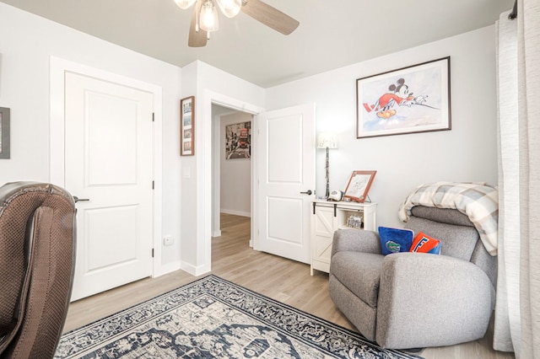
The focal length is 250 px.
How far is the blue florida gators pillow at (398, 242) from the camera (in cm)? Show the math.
Endpoints: (378, 236), (414, 236)
Physical span: about 28.9 cm
Span in pixels = 414 - 378 = 36 px
Depth = focal length * physical span / span in pixels = 250 * 28.9 / 36 = 200.7 cm
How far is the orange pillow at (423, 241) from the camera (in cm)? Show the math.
Endpoints: (410, 247), (441, 247)
Physical span: about 22.4 cm
Span in pixels = 441 - 410 = 31 px
Depth = focal length * physical span / span in pixels = 250 * 22.4 / 31 = 180.6 cm
